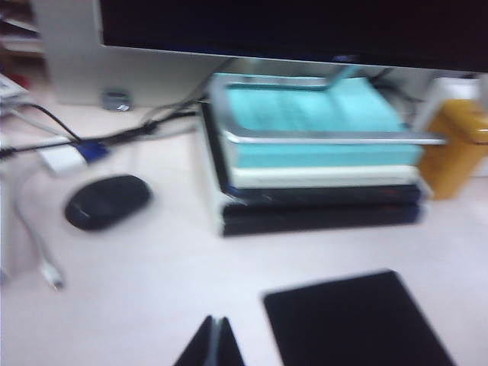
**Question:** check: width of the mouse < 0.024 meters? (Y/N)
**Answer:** N

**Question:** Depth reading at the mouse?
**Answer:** 0.392 meters

